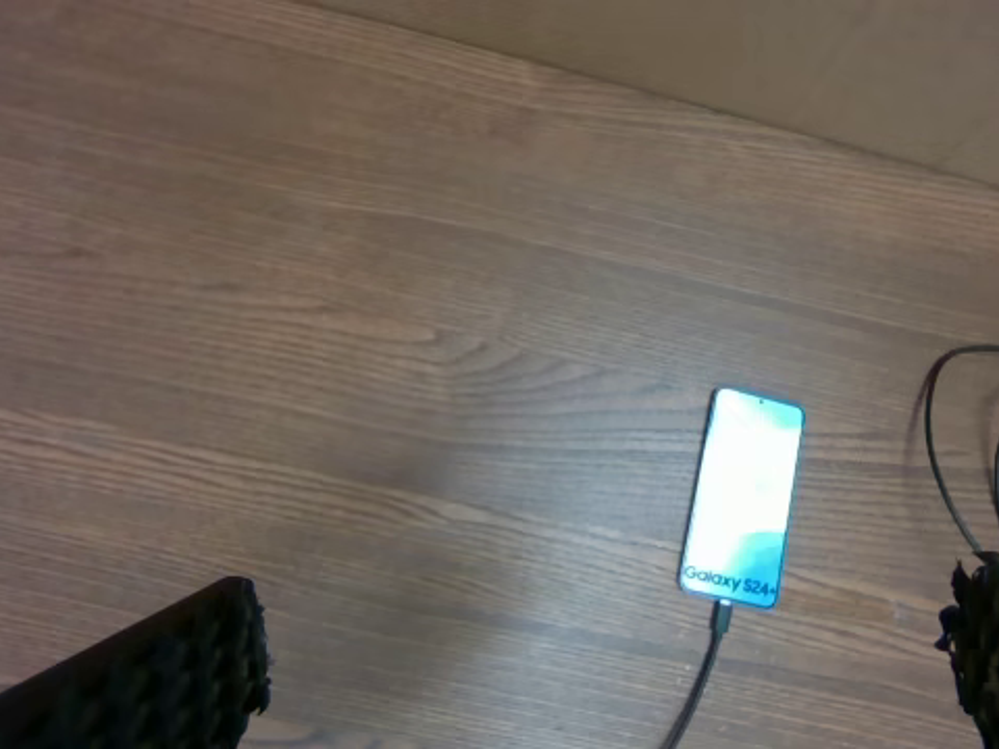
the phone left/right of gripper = right
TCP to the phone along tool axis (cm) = 32.5
